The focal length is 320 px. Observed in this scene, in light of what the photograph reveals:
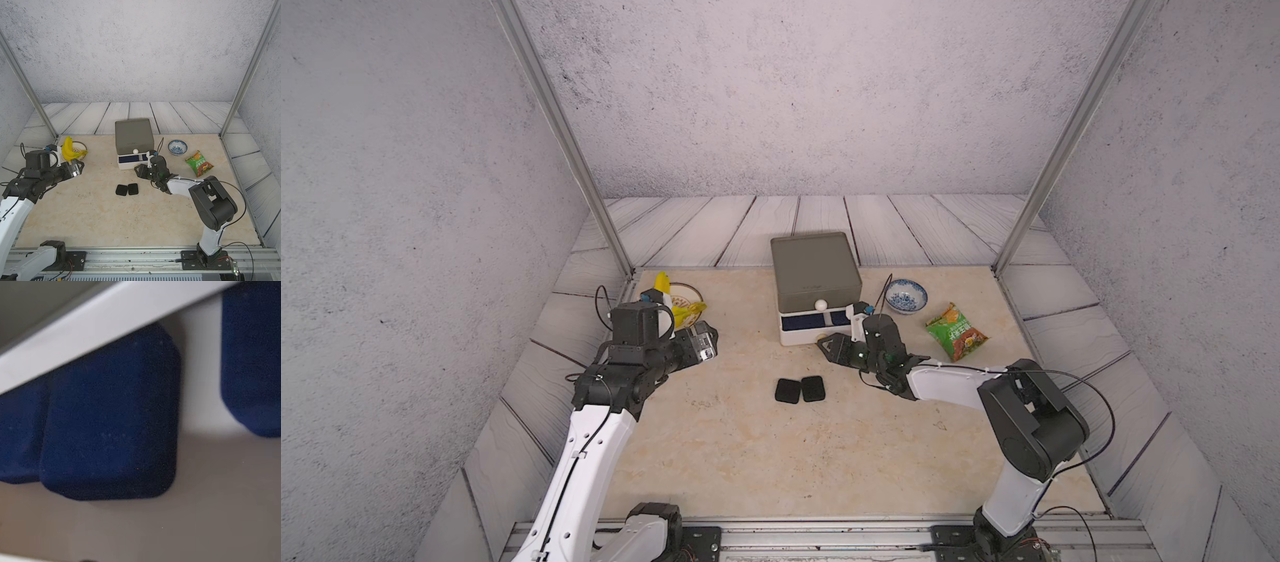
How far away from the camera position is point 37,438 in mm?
128

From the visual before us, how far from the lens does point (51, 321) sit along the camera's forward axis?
0.068 meters

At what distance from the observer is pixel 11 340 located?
0.075 meters

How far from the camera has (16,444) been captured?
13.4 centimetres

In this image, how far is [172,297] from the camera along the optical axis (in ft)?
0.204

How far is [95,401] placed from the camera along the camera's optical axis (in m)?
0.109

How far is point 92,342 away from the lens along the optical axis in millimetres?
72

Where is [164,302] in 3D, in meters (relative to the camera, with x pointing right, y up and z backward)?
(0.004, 0.020, -0.063)

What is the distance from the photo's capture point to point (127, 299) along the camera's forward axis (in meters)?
0.062

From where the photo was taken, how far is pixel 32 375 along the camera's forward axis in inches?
3.26
